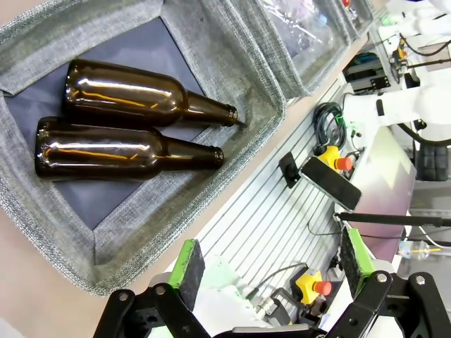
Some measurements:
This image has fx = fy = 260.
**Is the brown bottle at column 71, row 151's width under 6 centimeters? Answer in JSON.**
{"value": true}

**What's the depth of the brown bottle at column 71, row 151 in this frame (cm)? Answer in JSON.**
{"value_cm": 17.9}

